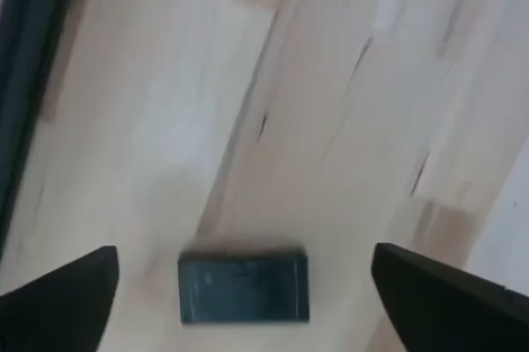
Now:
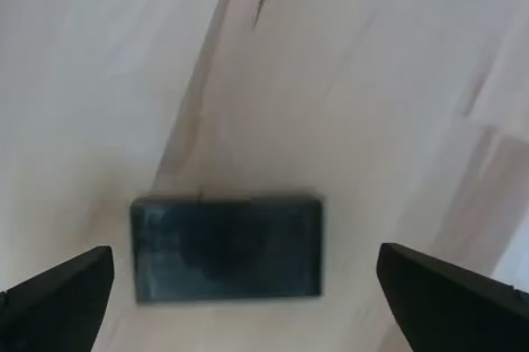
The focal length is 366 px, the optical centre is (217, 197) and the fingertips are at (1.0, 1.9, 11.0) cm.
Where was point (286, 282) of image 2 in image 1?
[284, 311]
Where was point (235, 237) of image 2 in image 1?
[247, 280]
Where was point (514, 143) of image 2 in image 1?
[450, 212]
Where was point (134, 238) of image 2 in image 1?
[179, 279]
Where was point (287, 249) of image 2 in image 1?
[282, 289]
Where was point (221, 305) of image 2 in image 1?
[241, 326]
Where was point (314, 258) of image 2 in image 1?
[300, 295]
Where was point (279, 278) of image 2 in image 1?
[277, 309]
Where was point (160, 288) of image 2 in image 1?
[198, 313]
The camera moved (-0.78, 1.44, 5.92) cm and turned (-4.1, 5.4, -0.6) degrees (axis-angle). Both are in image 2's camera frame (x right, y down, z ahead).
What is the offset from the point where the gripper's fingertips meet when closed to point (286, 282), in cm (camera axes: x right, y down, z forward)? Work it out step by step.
Same point in image 1: (284, 311)
Lens distortion: small
With the camera's turn undone = (284, 311) rotated by (4.1, -5.4, 0.6) degrees = (247, 282)
Shift in x = 247 - 286 = -39 px
Pixels from centre = 247 - 217 = 30 px
Depth = (focal length * move right - pixels from centre * move ahead) / shift = (366 * (-0.78) - 30 * 5.92) / (-39) = (-285.48 - 177.6) / (-39) = -463.08 / (-39) = 11.9 cm
Right of the camera = (x - centre x) * depth / focal length = (286 - 217) * 11.9 / 366 = 2.2 cm
Down from the camera = (y - centre y) * depth / focal length = (282 - 197) * 11.9 / 366 = 2.8 cm
Offset = (right, down, depth) - fingertips = (2.2, 2.8, 11.9) - (1.0, 1.9, 11.0) = (1.2, 0.9, 0.9) cm
Is that point where the fingertips would close? maybe
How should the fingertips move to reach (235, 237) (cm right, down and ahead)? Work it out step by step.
Same point in image 1: (247, 280)
Lens distortion: small
With the camera's turn undone = (247, 280) rotated by (4.1, -5.4, 0.6) degrees = (212, 253)
Shift in x = 212 - 235 = -23 px
Pixels from centre = 212 - 217 = -5 px
Depth = (focal length * move right - pixels from centre * move ahead) / shift = (366 * (-0.78) - (-5) * 5.92) / (-23) = (-285.48 - (-29.6)) / (-23) = -255.88 / (-23) = 11.1 cm
Right of the camera = (x - centre x) * depth / focal length = (235 - 217) * 11.1 / 366 = 0.5 cm
Down from the camera = (y - centre y) * depth / focal length = (237 - 197) * 11.1 / 366 = 1.2 cm
Offset = (right, down, depth) - fingertips = (0.5, 1.2, 11.1) - (1.0, 1.9, 11.0) = (-0.5, -0.7, 0.1) cm
Is that point where the fingertips would close? yes
